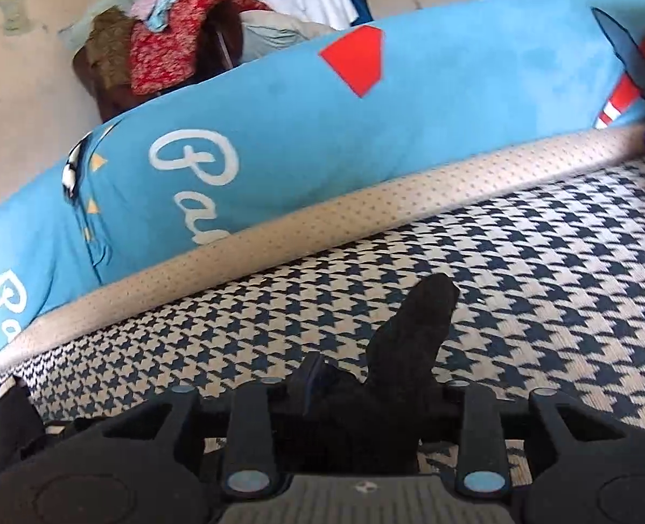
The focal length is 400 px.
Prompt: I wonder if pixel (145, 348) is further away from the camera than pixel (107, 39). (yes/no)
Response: no

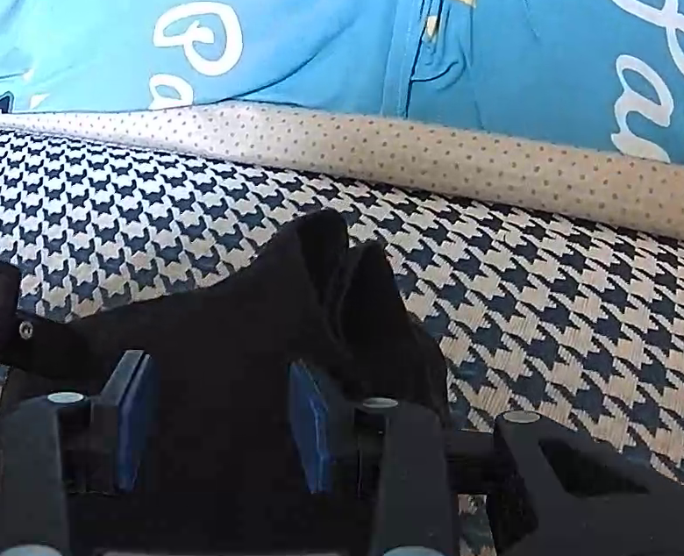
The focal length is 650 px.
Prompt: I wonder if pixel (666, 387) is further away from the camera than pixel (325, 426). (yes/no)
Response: yes

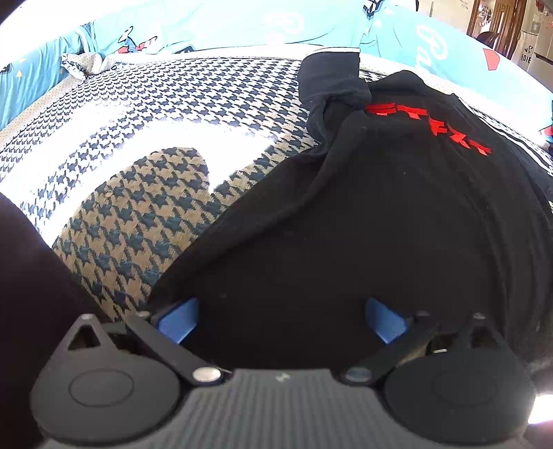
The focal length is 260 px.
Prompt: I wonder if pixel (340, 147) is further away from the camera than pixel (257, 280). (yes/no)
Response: yes

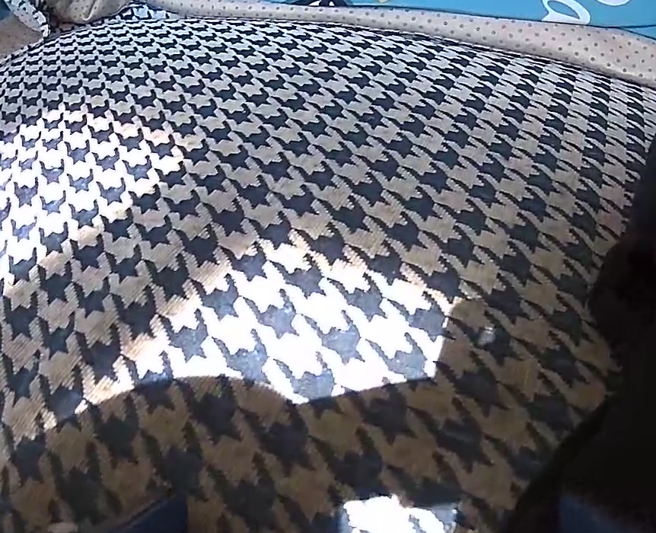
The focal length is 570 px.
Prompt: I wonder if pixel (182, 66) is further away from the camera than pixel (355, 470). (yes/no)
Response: yes

